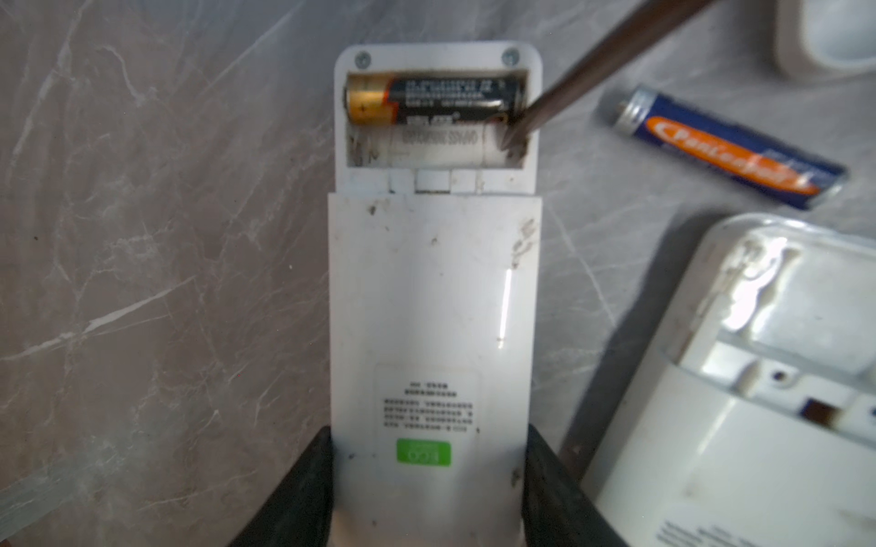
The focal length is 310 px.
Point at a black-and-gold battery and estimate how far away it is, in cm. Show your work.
Pixel: (388, 99)
Endpoints: (346, 99), (523, 100)
Size in the image = √((523 - 346)² + (100 - 99)²) = 177 px
Physical size ≈ 4.4 cm
Distance from the camera = focal length × physical size / size in the image = 310 × 4.4 / 177 = 7.7 cm
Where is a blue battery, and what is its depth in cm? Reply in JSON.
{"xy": [789, 173], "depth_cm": 6.4}
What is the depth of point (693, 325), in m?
0.071
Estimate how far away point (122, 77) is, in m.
0.150
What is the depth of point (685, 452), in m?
0.071
